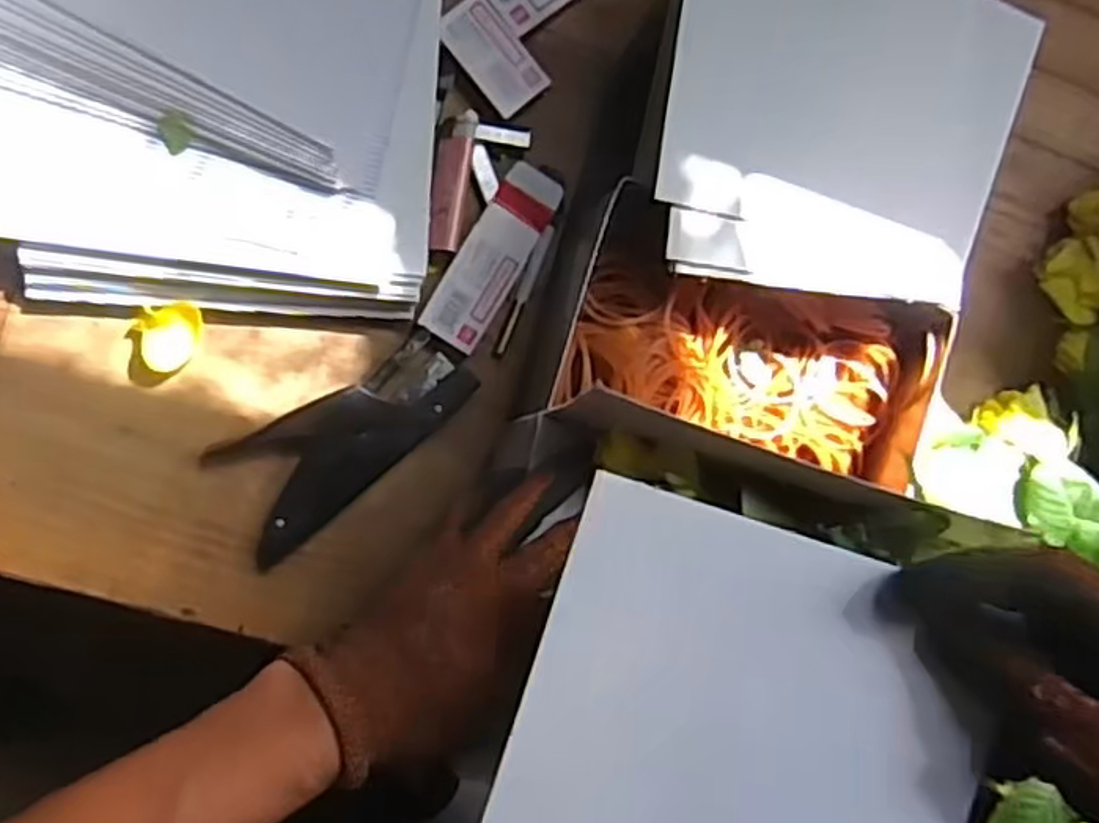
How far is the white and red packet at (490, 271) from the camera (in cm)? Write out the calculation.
Endpoints: (546, 173), (442, 343)
Physical size ≈ 11.7 cm
Size in the image = √((546 - 442)² + (343 - 173)²) = 199 px
Focal length ≈ 920 px
Distance from the camera = focal length × physical size / size in the image = 920 × 11.7 / 199 = 54.1 cm
